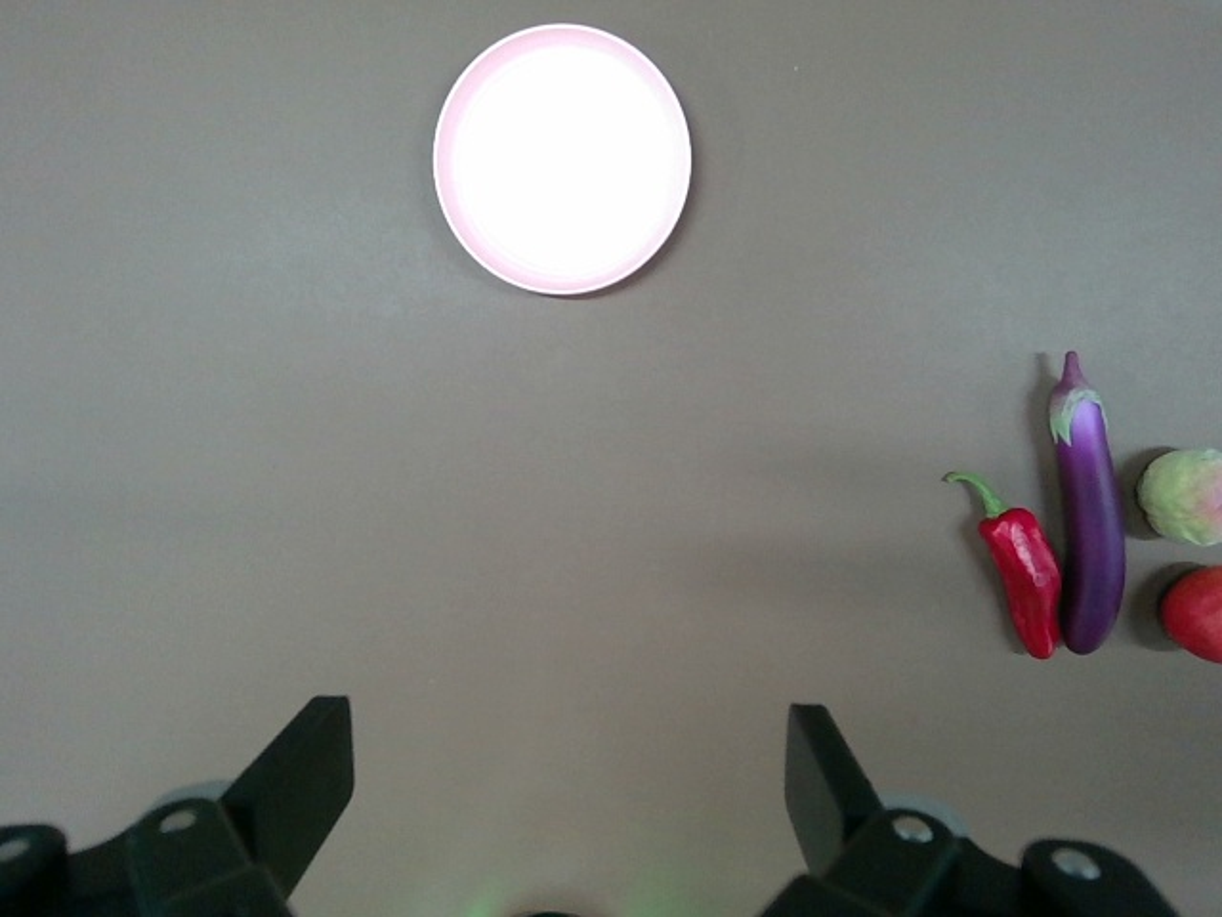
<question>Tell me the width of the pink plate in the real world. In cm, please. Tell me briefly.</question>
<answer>19.7 cm, roughly.</answer>
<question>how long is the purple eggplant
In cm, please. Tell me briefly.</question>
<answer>Around 23.1 cm, longest side.</answer>
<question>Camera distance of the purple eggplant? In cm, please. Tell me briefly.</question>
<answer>It's about 59.6 cm away.</answer>
